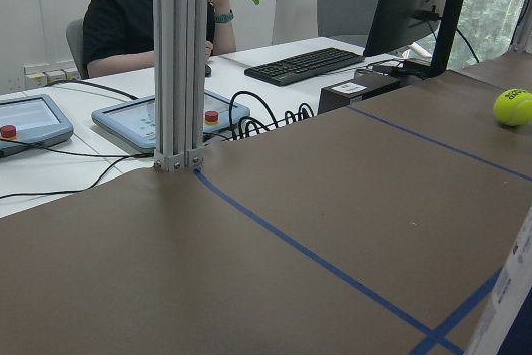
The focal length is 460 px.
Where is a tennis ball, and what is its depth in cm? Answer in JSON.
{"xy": [514, 105], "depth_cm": 81.7}
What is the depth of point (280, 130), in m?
0.785
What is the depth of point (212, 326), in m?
0.414
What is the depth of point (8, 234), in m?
0.514
